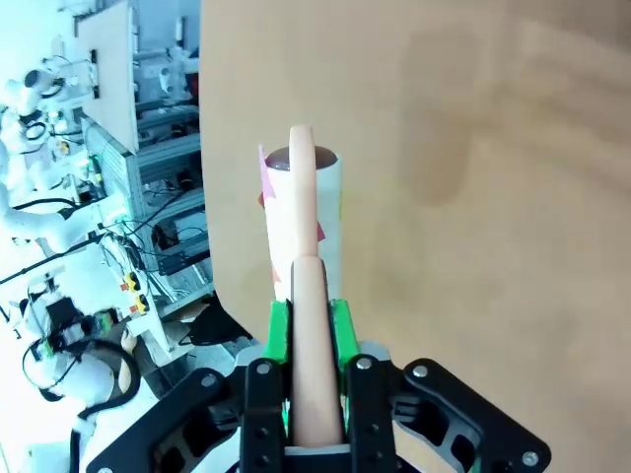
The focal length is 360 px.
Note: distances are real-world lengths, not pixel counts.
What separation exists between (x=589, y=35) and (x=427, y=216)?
193 mm

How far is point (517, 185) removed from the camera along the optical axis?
224 mm

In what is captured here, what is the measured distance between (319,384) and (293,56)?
0.316m

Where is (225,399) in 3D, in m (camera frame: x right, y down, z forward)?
(-0.028, 0.048, 0.100)

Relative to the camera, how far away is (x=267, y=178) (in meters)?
0.179

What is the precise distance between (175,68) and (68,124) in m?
2.014

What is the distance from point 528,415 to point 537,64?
0.304 metres

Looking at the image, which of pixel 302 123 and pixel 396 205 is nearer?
pixel 396 205

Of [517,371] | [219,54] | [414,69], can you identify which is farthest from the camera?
[219,54]

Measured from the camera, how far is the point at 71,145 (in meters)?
2.517

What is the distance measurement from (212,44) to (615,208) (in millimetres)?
470

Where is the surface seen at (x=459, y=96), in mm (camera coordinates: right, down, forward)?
(103, -106, 228)

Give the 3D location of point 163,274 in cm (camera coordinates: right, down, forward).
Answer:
(-74.2, 15.3, 162.2)

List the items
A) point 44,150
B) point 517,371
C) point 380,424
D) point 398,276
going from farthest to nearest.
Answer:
point 44,150, point 398,276, point 517,371, point 380,424

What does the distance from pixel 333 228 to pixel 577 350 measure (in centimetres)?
22.3

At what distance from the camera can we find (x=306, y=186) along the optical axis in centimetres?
15.8

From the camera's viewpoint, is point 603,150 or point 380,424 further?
point 603,150

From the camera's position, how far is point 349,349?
0.391 feet

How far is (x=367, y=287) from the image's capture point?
374 mm

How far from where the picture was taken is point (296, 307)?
5.59 inches

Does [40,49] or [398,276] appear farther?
[40,49]

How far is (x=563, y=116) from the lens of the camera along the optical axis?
0.181m

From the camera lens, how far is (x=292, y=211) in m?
0.164
